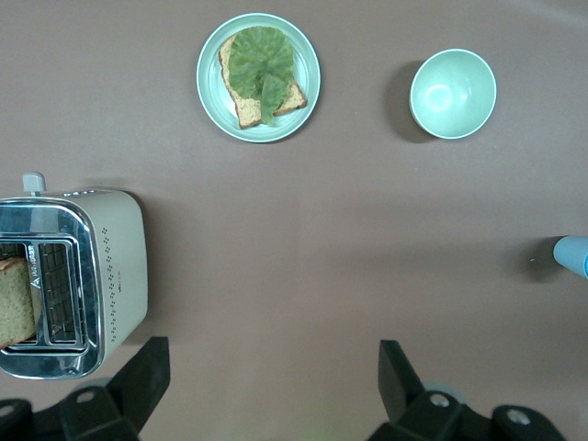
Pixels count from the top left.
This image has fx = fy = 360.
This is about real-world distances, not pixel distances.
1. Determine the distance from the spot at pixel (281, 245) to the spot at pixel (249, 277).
84 mm
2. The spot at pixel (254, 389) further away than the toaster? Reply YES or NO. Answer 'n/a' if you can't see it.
YES
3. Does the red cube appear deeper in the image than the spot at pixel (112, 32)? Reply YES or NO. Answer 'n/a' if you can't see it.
n/a
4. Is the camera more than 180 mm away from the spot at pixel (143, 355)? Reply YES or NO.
NO
